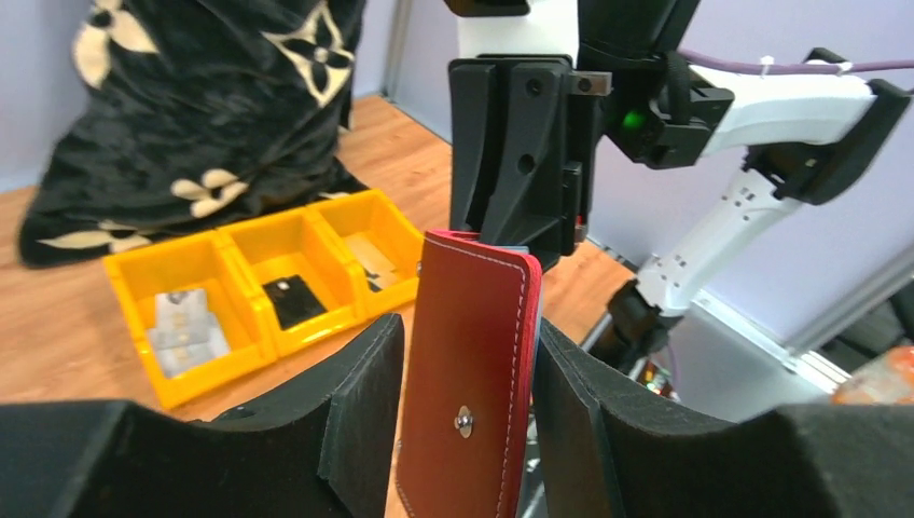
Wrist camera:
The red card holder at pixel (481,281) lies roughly 2 cm from the fingertips.
